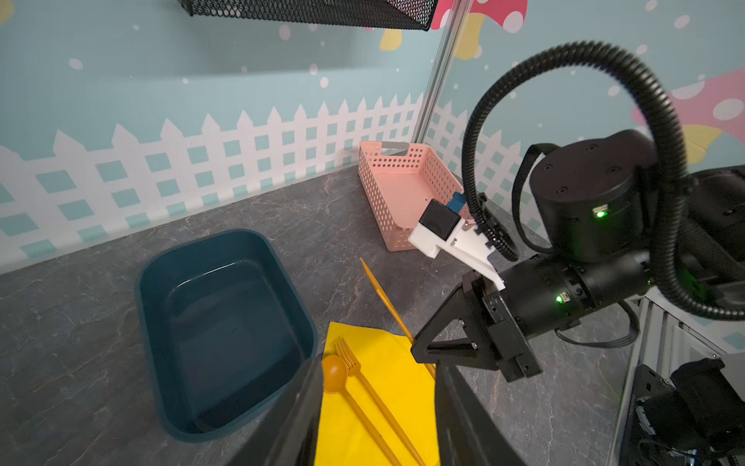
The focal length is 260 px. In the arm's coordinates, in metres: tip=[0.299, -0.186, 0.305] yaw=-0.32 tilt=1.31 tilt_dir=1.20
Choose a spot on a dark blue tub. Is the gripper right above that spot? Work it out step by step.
Dark blue tub: at (229, 329)
Going straight down, the gripper lands: below the picture
Error right in the picture: about -0.156 m
Error up in the picture: about 0.149 m
Picture right, in the arm's axes = (cos(yaw), sin(yaw)) = (cos(-0.32), sin(-0.32)) = (0.949, -0.315)
Picture up, in the arm's axes = (-sin(yaw), cos(yaw)) = (0.315, 0.949)
Move = error right * picture right + error up * picture up = -0.156 * (0.949, -0.315) + 0.149 * (0.315, 0.949) = (-0.101, 0.191) m
Goal = tip + move = (0.299, -0.186) + (-0.101, 0.191) = (0.198, 0.005) m
Distance to move = sqrt((-0.101)^2 + 0.191^2) = 0.216 m
Lined up (within 0.02 m)? 0.216 >= 0.02, so no
